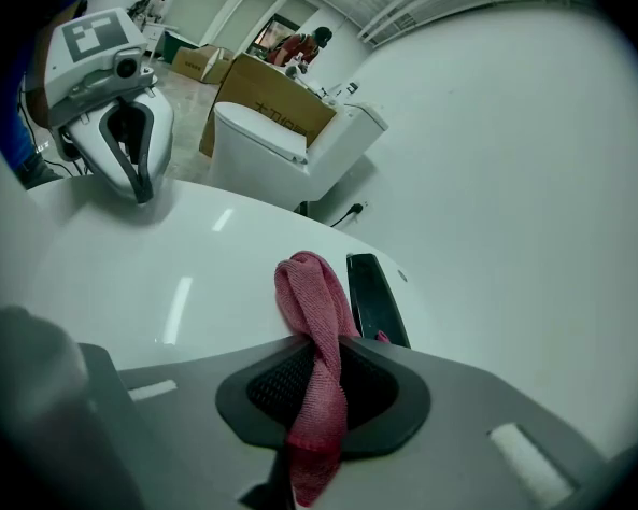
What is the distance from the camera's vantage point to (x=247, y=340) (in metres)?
0.100

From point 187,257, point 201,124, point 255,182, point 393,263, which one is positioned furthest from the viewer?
point 201,124

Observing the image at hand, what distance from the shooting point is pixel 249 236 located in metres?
0.153

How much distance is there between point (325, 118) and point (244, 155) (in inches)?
21.86

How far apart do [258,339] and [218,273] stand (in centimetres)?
5.8

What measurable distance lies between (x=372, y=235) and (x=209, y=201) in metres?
0.476

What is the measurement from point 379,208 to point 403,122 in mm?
502

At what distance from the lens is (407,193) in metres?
0.460

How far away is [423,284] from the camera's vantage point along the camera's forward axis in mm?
334

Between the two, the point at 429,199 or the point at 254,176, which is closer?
the point at 429,199

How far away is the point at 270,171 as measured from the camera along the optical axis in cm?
58.7

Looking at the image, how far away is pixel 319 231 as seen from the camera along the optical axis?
0.213 metres

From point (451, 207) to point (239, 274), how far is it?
46.6 cm

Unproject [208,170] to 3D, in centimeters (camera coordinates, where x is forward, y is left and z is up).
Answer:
(78.9, 65.6, 49.0)

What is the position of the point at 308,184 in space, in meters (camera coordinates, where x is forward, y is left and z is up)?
(0.644, 0.047, 0.294)

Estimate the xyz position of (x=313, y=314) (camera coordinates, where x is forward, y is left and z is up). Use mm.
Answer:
(101, 4, -38)

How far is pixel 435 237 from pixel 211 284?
442 millimetres

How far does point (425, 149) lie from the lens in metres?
0.443

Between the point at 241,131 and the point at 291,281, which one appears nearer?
the point at 291,281

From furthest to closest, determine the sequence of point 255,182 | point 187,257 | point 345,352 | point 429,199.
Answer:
point 255,182
point 429,199
point 187,257
point 345,352

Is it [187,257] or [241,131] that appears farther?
[241,131]

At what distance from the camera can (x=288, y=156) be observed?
1.829ft

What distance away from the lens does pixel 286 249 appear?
16.7 cm
